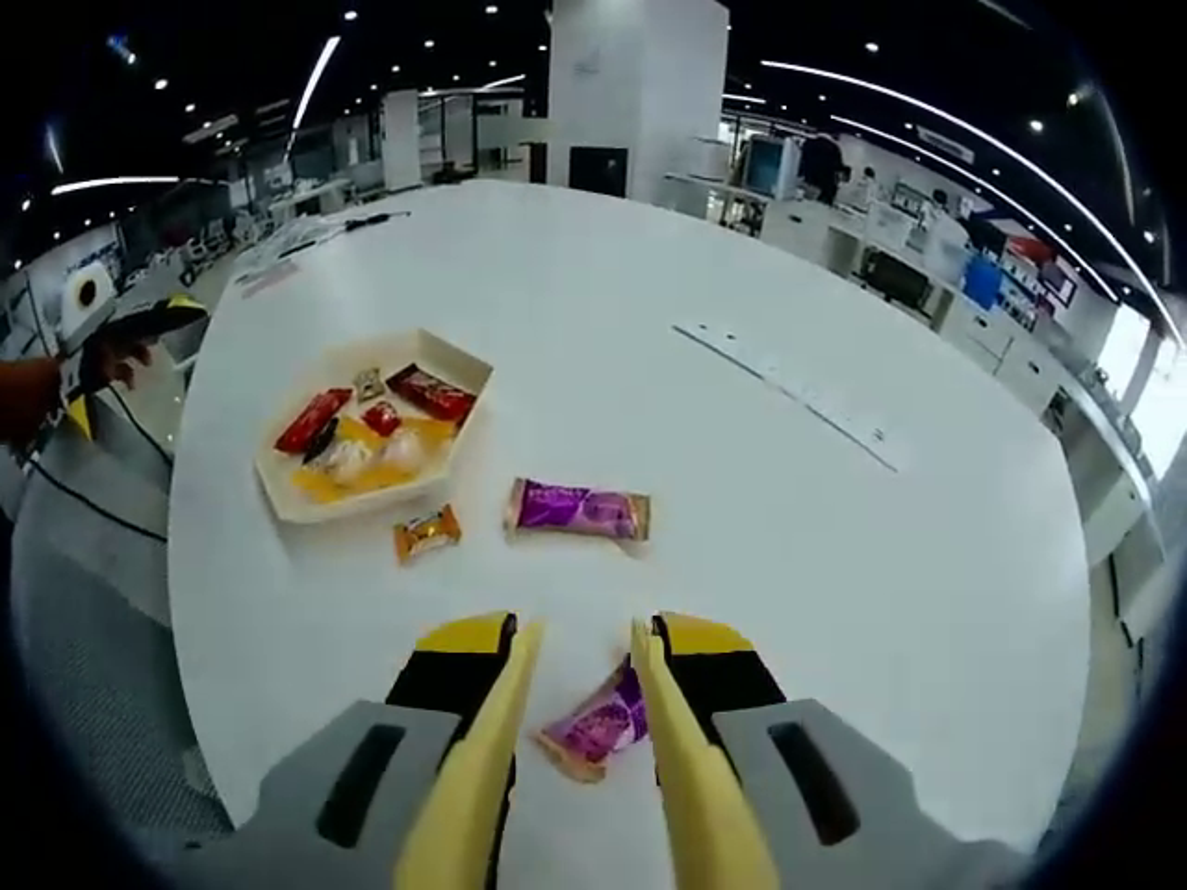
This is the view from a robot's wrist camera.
Prompt: how big is the purple snack packet at (583, 510) lengthwise
Use centimeters.
Response: around 9 cm

Prompt: In the real world, how wide is the purple snack packet at (583, 510), in centimeters?
Response: around 3 cm

Prompt: i need the depth for the cream tray-shaped container
Use centimeters.
Response: around 34 cm

